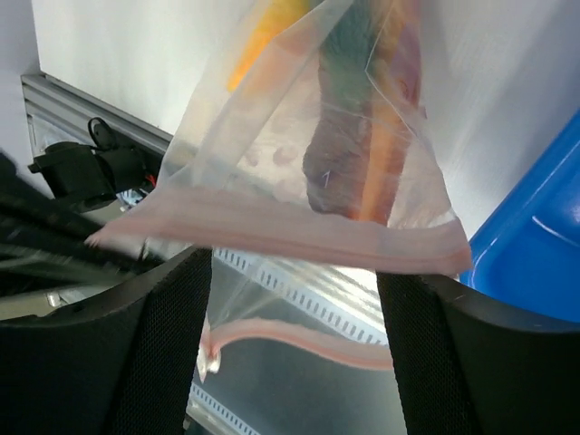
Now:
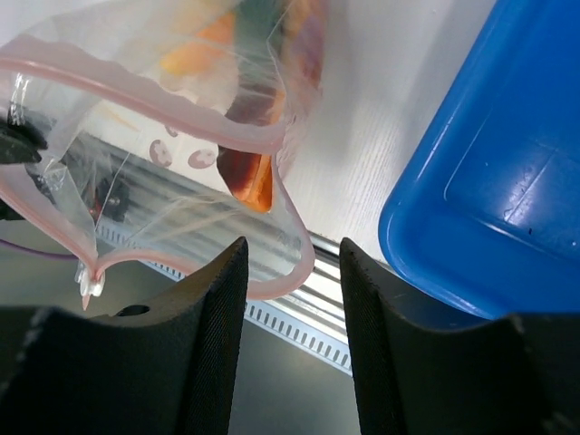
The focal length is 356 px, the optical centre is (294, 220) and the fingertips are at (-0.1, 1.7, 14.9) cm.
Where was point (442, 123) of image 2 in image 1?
[559, 155]
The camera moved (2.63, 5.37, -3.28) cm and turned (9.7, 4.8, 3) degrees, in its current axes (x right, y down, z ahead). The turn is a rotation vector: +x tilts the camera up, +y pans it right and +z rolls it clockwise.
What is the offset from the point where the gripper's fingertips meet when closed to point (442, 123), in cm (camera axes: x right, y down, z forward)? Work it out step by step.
In image 1: (559, 155)
Lens distortion: small
With the camera's turn undone = (559, 155) rotated by (-9.7, -4.8, -3) degrees = (509, 206)
Disparity in y = 206 - 123 = 83 px
Pixels from centre = 206 - 220 = -14 px
Depth = (focal length · move down - pixels from centre · move ahead) / disparity = (356 · 5.37 - (-14) · (-3.28)) / 83 = (1911.72 - 45.92) / 83 = 1865.8 / 83 = 22.5 cm
Right of the camera = (x - centre x) · depth / focal length = (442 - 294) · 22.5 / 356 = 9.4 cm
Down from the camera = (y - centre y) · depth / focal length = (123 - 220) · 22.5 / 356 = -6.1 cm
Offset = (right, down, depth) - fingertips = (9.4, -6.1, 22.5) - (-0.1, 1.7, 14.9) = (9.5, -7.8, 7.6) cm
If I closed now, would that point be between the fingertips? no
